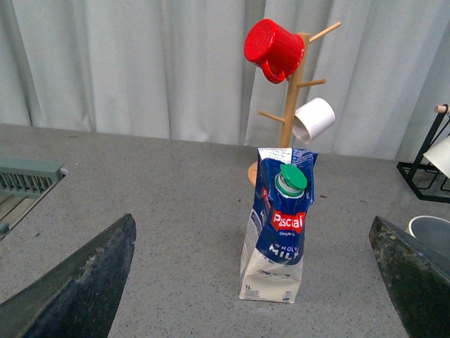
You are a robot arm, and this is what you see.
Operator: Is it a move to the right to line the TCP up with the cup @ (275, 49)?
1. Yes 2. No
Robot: 1
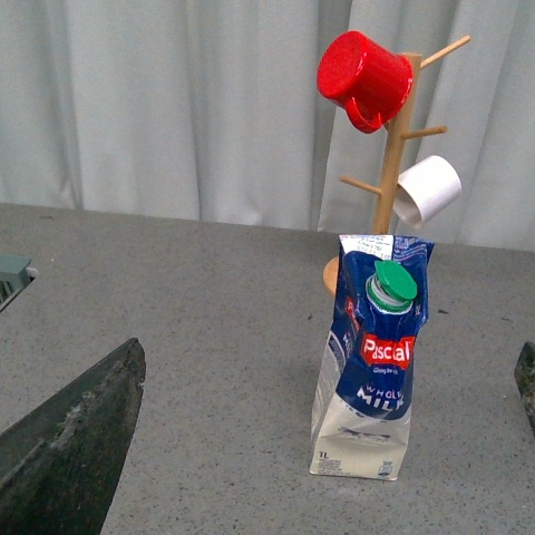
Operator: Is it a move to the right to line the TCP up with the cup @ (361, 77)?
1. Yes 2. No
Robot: 1
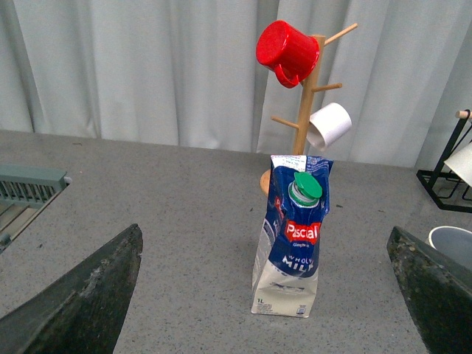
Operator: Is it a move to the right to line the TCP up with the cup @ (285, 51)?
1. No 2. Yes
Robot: 2
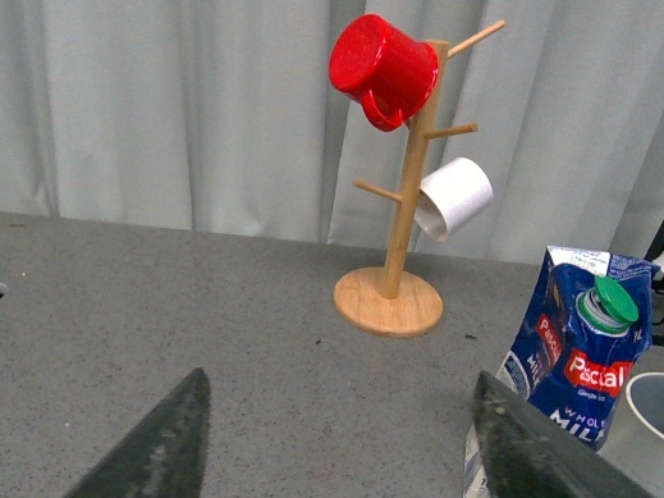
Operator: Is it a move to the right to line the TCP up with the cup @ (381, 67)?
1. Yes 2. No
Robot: 1
